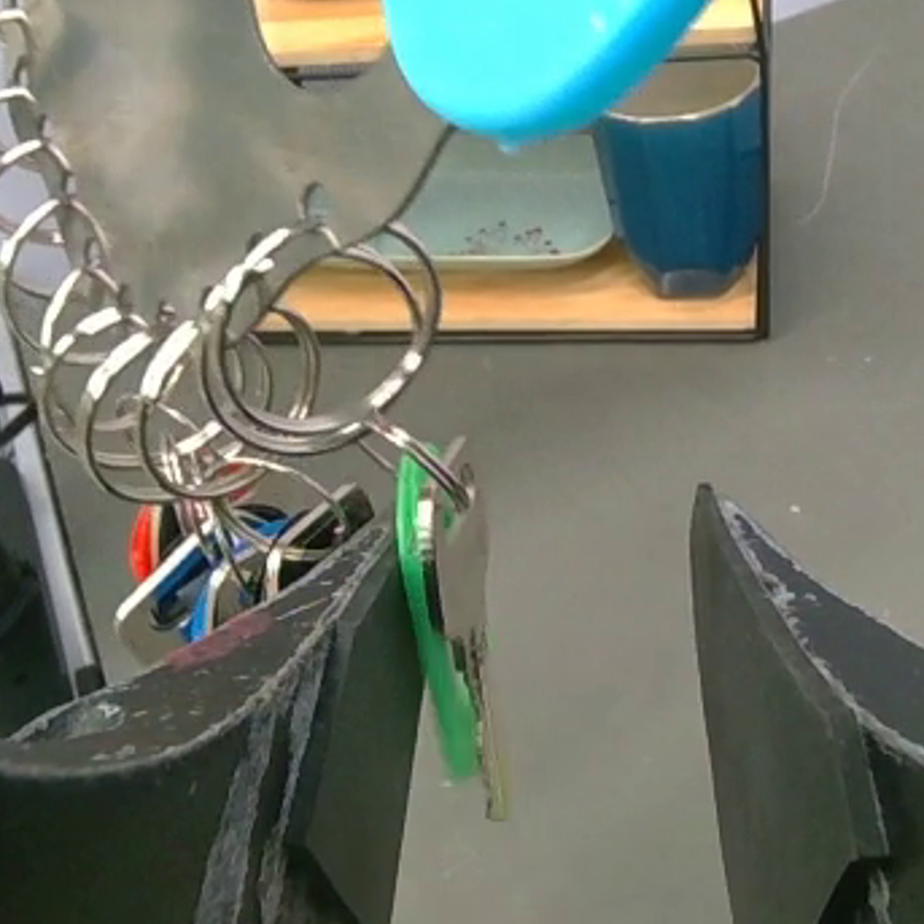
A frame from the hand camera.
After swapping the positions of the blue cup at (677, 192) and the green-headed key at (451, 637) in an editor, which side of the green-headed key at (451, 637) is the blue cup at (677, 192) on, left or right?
Left
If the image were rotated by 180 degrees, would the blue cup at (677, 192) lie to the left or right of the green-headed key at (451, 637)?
Left
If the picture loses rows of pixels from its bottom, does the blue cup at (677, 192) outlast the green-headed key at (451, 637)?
Yes
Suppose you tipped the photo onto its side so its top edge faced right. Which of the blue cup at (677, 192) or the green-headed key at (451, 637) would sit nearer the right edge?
The blue cup
